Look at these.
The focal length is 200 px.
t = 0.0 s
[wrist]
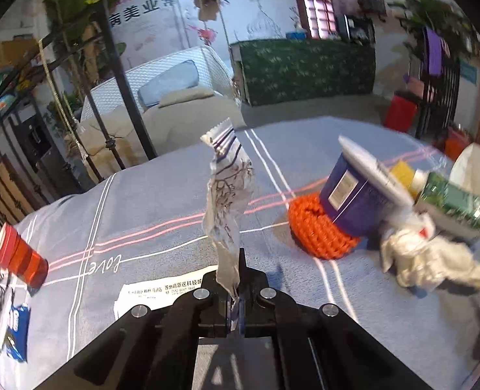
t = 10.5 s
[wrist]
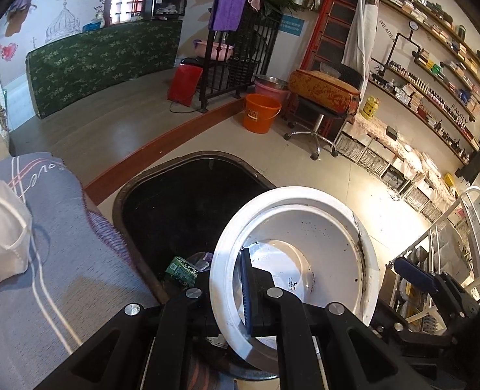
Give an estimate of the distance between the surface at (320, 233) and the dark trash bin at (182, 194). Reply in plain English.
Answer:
I'd say 10.1 inches.
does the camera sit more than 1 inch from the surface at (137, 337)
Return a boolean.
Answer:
true
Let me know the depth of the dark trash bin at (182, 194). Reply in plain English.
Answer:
The depth is 12.7 inches.
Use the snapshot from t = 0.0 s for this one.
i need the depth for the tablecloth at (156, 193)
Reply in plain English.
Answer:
Somewhere near 11.3 inches.
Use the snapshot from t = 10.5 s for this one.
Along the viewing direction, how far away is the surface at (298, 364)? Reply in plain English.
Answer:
It's 1.5 inches away.
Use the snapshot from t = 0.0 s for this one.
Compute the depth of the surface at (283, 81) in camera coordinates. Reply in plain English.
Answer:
74.5 inches or so.
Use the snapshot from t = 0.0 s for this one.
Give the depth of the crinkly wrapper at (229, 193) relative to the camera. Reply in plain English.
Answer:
Approximately 3.4 inches.
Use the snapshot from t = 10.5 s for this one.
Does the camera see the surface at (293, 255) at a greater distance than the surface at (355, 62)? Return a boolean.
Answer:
false
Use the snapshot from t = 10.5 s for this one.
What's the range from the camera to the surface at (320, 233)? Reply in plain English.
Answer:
Maybe 4.5 inches.
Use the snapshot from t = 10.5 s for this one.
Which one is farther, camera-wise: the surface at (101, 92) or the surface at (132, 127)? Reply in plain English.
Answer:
Probably the surface at (101, 92).
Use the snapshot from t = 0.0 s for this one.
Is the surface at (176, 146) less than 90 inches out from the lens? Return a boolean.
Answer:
true
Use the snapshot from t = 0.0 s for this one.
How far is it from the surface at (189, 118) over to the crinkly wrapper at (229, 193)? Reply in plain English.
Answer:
Around 45.8 inches, point to point.
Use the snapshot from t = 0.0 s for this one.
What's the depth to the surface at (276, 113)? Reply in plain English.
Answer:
Approximately 71.4 inches.
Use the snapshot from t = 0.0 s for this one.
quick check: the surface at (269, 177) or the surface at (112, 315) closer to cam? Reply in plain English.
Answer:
The surface at (112, 315) is the nearer one.
